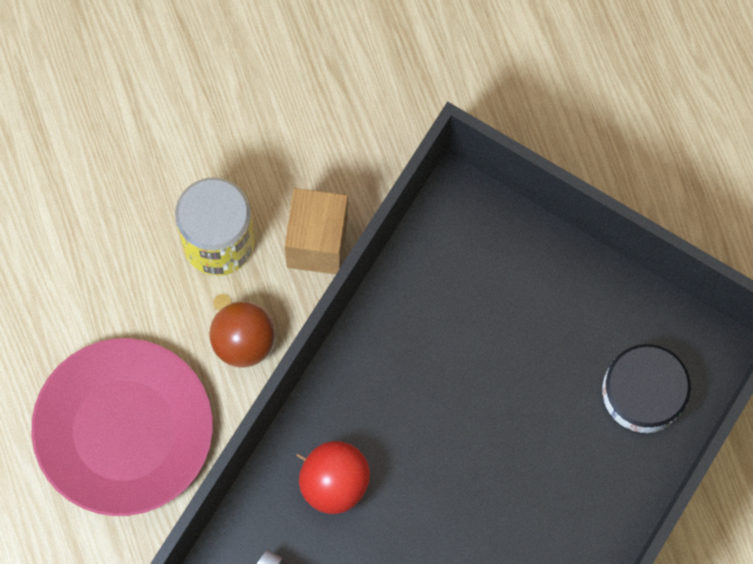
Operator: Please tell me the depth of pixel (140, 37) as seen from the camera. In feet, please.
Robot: Around 7.9 ft.
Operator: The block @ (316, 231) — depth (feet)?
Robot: Estimated at 7.4 ft.
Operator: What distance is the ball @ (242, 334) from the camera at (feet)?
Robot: Close to 7.4 ft.
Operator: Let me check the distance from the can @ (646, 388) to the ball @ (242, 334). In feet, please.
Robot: About 1.3 ft apart.
